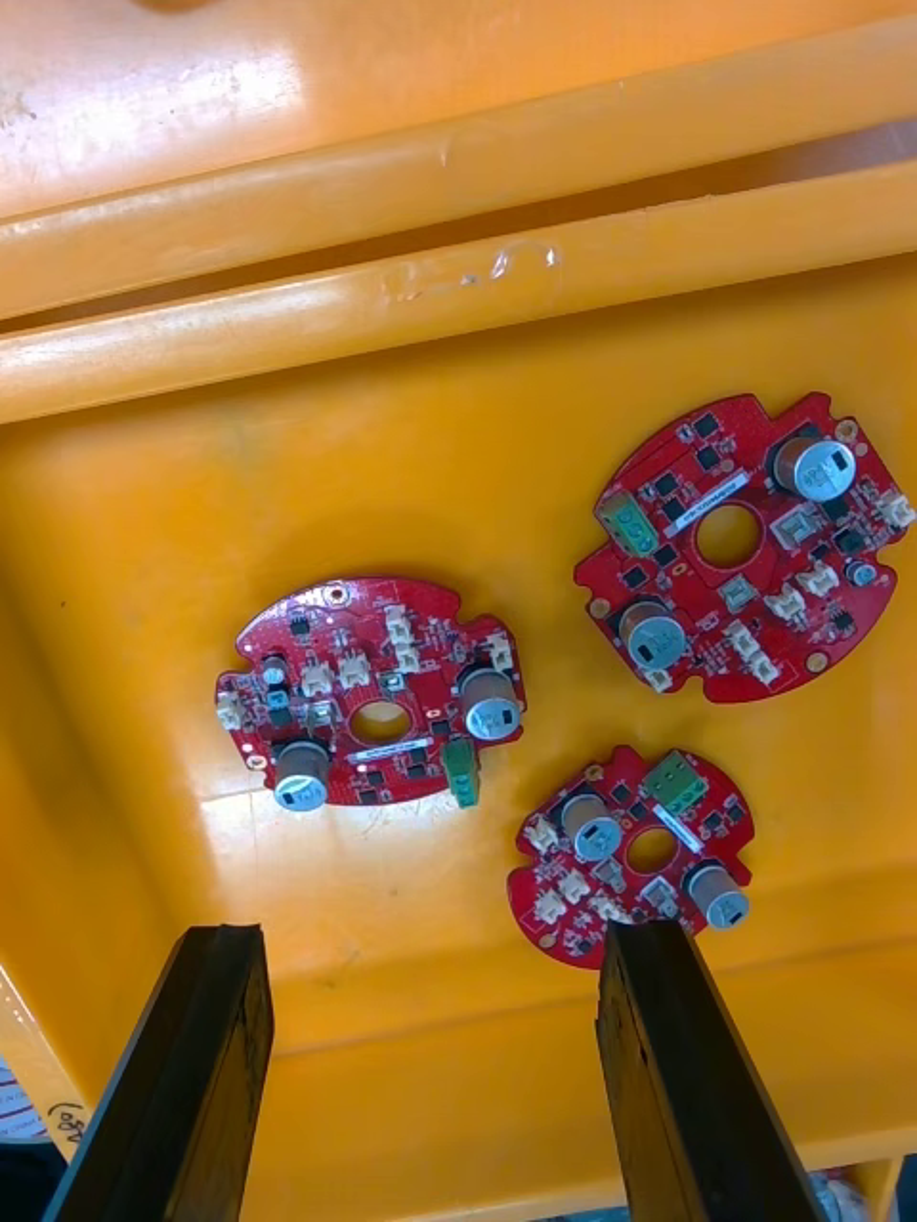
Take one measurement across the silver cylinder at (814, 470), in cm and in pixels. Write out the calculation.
Physical size: about 1.6 cm
Edge pixels: (814, 438), (814, 501)
Apparent size = 501 - 438 = 63 px
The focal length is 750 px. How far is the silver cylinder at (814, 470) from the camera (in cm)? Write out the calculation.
Distance = focal length * physical size / apparent size = 750 * 1.6 / 63 = 19.0 cm
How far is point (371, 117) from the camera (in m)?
0.18
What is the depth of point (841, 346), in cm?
20.3
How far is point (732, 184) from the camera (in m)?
0.13
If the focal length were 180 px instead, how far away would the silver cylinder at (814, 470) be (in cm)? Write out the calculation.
Distance = focal length * physical size / apparent size = 180 * 1.6 / 63 = 4.6 cm
